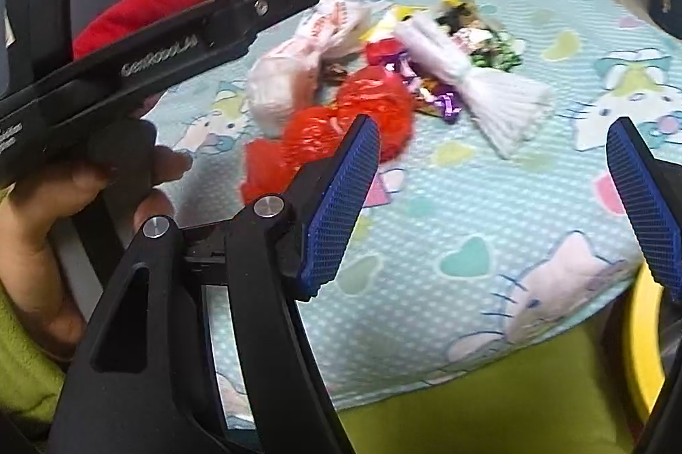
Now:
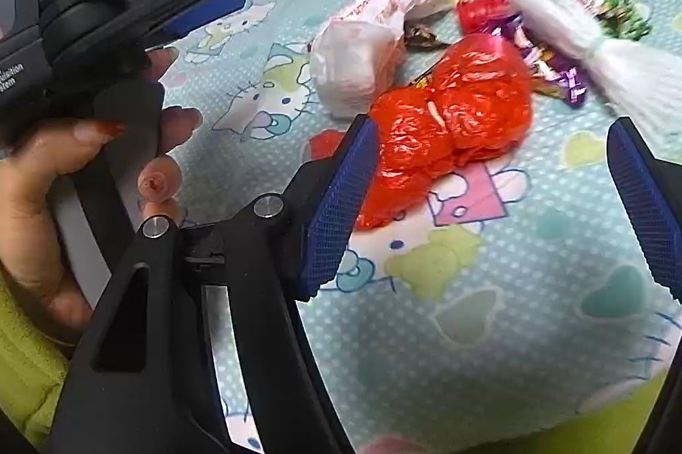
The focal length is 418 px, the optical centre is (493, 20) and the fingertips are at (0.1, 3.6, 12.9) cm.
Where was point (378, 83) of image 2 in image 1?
[297, 105]
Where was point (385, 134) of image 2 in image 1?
[297, 138]
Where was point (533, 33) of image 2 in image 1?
[418, 66]
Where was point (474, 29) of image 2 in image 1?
[373, 64]
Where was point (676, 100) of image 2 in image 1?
[520, 112]
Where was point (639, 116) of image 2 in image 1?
[494, 127]
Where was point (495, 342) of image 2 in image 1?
[374, 292]
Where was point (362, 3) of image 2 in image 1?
[286, 45]
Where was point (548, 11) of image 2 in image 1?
[426, 48]
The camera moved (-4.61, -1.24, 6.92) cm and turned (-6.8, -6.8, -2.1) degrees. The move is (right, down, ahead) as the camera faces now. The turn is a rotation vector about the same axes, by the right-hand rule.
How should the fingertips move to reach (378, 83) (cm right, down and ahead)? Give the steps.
In image 1: (297, 105)
Lens distortion: too large to triangulate
Depth ≈ 22.4 cm
Right of the camera ≈ -6.4 cm
Down from the camera ≈ 3.5 cm
Offset = (right, down, depth) − fingertips = (-6.4, 3.5, 22.4) − (0.1, 3.6, 12.9) = (-6.5, -0.1, 9.5) cm
Between the fingers? no
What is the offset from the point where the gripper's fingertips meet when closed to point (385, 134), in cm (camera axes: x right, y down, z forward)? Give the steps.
In image 1: (297, 138)
Lens distortion: too large to triangulate
Depth ≈ 19.2 cm
Right of the camera ≈ -5.3 cm
Down from the camera ≈ 5.5 cm
Offset = (right, down, depth) − fingertips = (-5.3, 5.5, 19.2) − (0.1, 3.6, 12.9) = (-5.4, 1.9, 6.3) cm
Between the fingers? no
